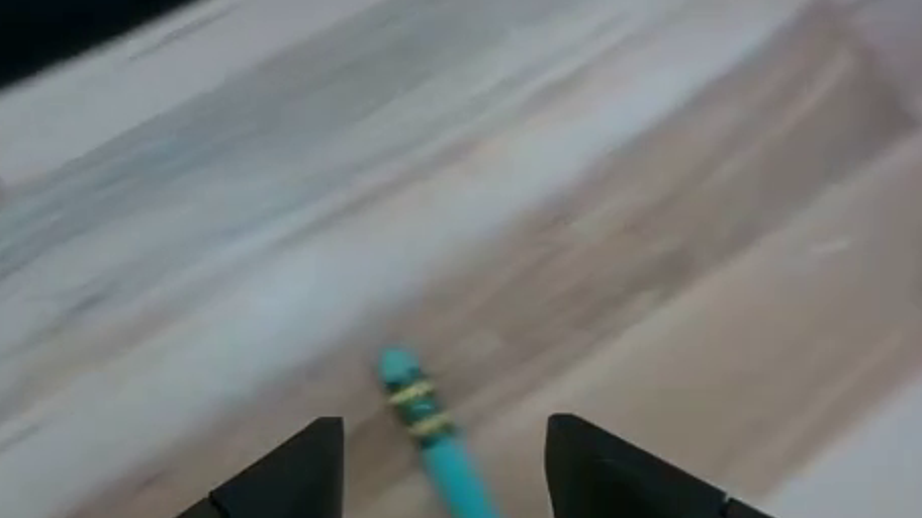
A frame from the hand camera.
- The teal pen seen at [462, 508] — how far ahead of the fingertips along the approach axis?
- 0.9 cm
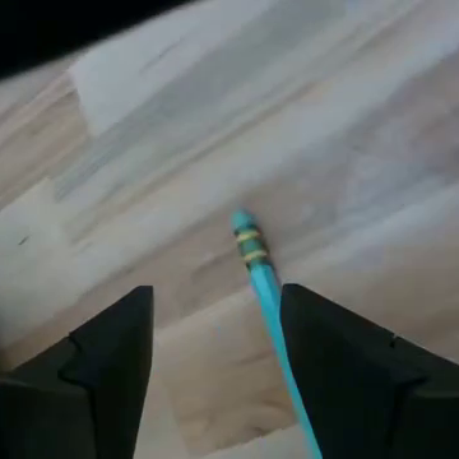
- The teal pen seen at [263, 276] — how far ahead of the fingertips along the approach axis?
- 2.5 cm
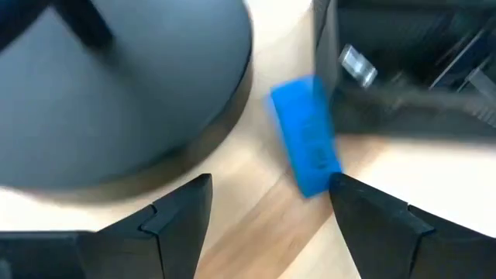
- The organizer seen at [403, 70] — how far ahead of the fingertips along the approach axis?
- 2.5 cm
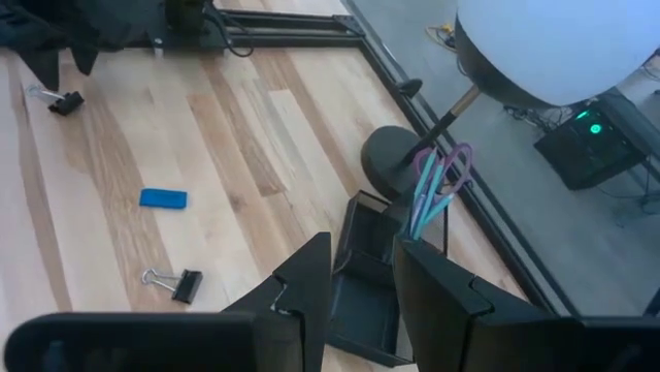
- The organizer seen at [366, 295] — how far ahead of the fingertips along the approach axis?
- 26.4 cm
